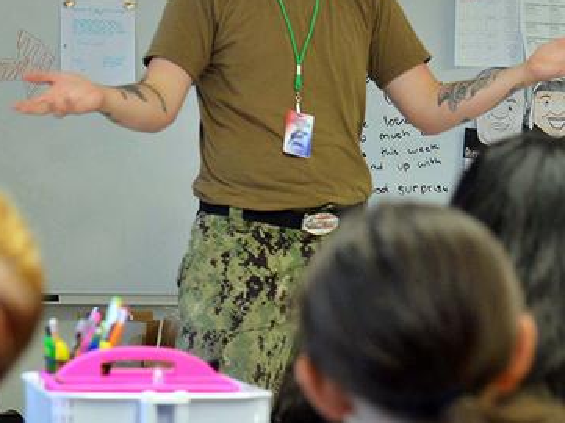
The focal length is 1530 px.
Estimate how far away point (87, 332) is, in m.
2.598
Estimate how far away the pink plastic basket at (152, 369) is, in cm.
238.1
